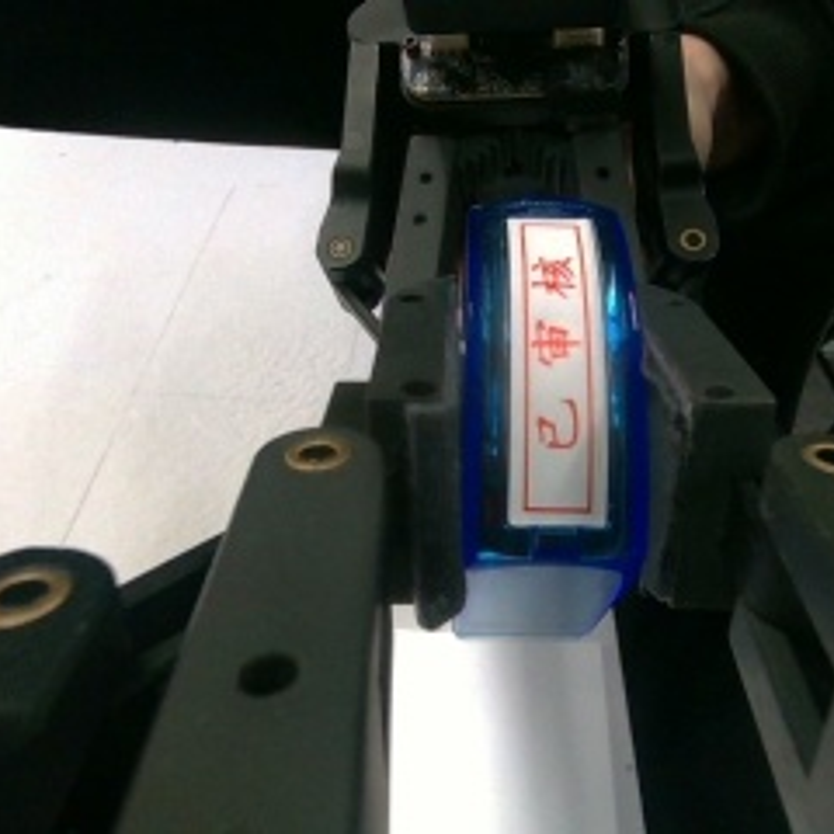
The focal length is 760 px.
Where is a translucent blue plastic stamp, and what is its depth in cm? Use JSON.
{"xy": [550, 335], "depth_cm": 10.3}
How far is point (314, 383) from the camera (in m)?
0.343
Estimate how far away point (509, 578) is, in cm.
10.0
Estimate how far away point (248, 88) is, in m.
0.738
